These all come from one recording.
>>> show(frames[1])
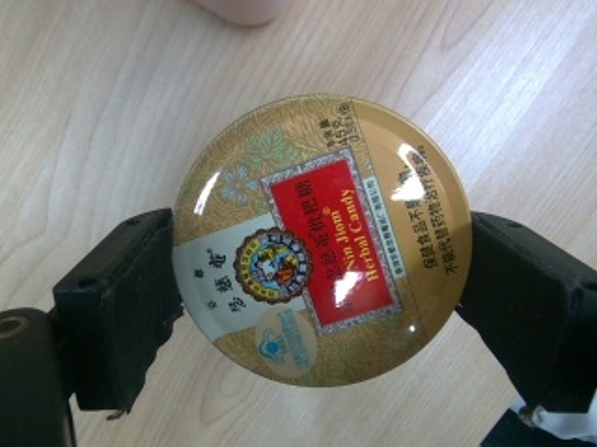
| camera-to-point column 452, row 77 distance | 18.5 cm |
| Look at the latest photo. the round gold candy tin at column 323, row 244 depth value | 8.9 cm |
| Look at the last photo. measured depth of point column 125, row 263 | 7.3 cm |
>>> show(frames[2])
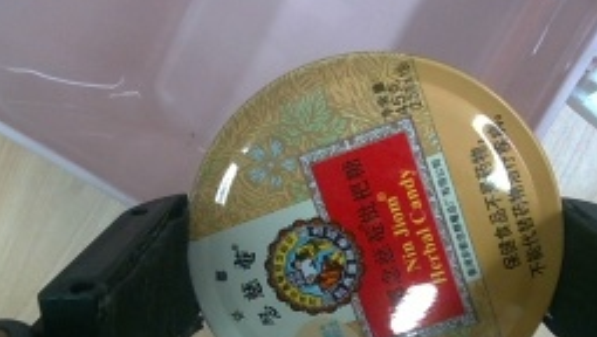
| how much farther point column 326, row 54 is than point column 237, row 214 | 16.6 cm |
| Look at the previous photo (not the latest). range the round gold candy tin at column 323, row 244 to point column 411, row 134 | 3.0 cm |
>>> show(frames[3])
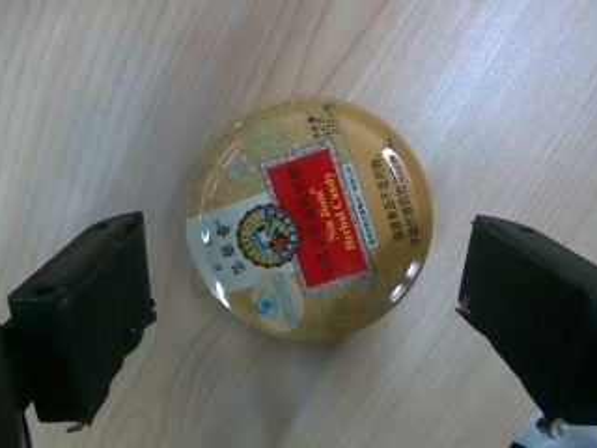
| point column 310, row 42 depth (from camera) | 13.0 cm |
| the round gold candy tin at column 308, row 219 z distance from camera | 11.6 cm |
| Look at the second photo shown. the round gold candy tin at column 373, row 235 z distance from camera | 9.0 cm |
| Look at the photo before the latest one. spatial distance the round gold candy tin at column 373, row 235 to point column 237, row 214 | 2.5 cm |
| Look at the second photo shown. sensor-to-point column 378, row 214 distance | 8.9 cm |
